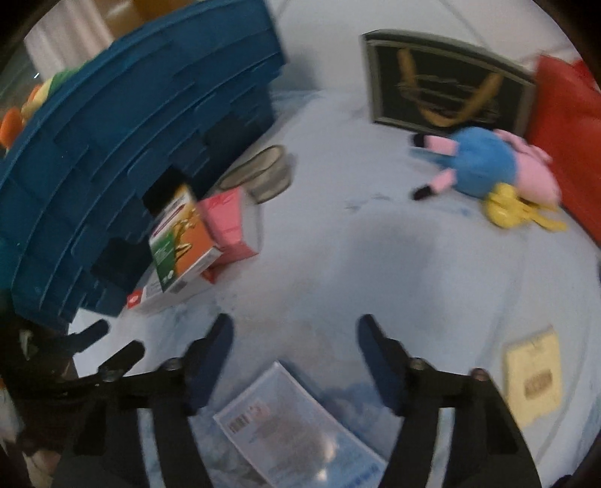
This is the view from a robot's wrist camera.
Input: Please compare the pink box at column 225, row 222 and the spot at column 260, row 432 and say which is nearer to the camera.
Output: spot at column 260, row 432
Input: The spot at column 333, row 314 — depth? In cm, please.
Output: 22.6
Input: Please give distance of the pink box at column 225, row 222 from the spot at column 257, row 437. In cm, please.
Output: 23.5
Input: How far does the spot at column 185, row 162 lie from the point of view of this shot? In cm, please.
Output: 26.5
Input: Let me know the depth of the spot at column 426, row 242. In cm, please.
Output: 23.4
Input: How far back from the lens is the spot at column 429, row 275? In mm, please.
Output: 217
